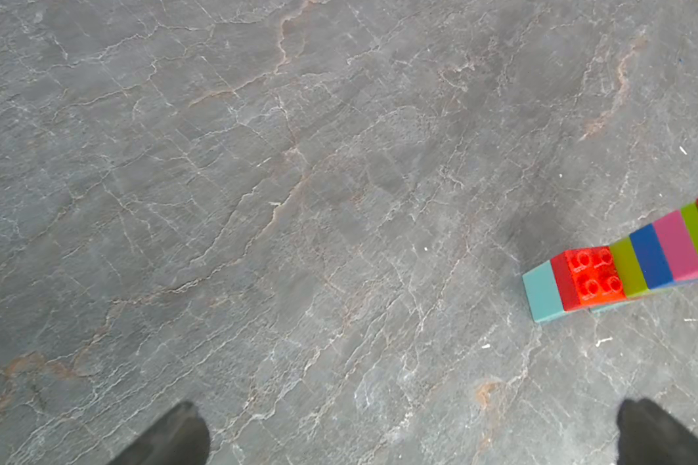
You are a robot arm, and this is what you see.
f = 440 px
I'd like to know the width of the red lego brick at pixel 593,287. (in meters)
0.035 metres

What is the depth value of the long lime green lego brick at pixel 689,210? (in meters)
0.224 metres

What depth would a depth sensor at the camera report for the red lego brick at pixel 593,287? (in meters)
0.264 metres

I need the actual distance from the red lego brick at pixel 593,287 to the long lime green lego brick at pixel 689,210, not the on-screen one. (in meters)
0.070 metres

